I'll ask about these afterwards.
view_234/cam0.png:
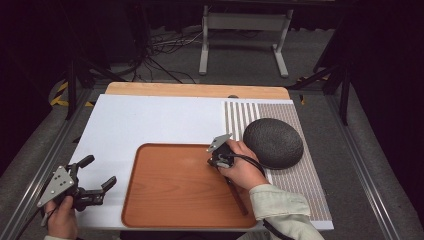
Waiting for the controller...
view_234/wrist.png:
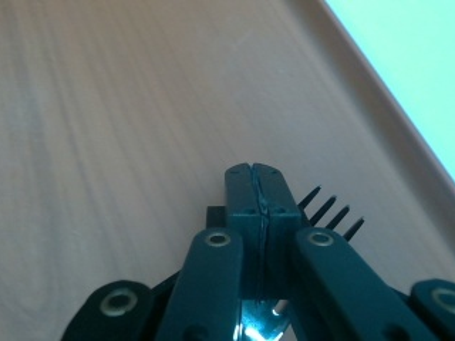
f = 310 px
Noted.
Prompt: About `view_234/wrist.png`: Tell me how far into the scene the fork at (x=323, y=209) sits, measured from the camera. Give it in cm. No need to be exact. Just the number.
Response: 12

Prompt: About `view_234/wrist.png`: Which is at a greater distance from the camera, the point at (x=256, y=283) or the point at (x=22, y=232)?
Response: point at (x=22, y=232)

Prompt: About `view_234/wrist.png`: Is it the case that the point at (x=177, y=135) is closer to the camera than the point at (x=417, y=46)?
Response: Yes.

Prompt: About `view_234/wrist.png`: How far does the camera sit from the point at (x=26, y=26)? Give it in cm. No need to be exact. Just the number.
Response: 13

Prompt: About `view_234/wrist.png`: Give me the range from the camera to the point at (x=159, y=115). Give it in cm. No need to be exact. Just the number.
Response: 12

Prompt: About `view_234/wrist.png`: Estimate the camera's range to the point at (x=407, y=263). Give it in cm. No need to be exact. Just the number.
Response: 11

